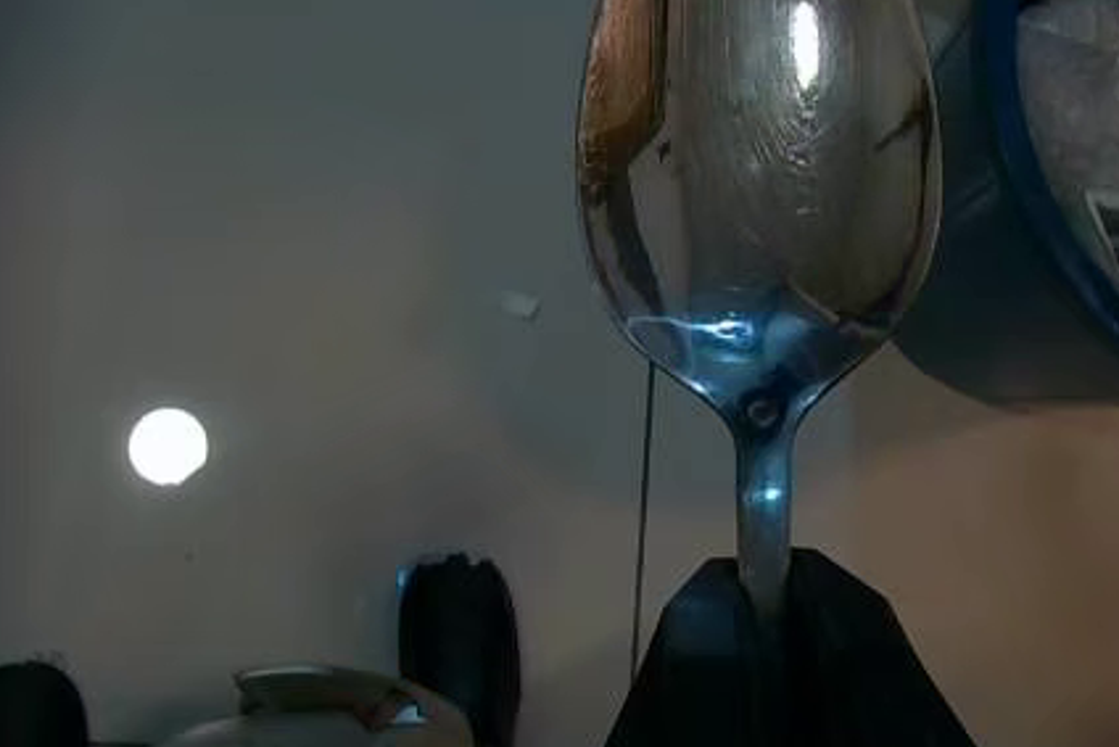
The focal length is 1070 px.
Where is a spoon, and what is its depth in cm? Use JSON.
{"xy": [761, 109], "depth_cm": 11.7}
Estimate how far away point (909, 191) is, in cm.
12.0
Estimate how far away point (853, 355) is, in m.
0.119
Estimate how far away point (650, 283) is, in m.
0.122
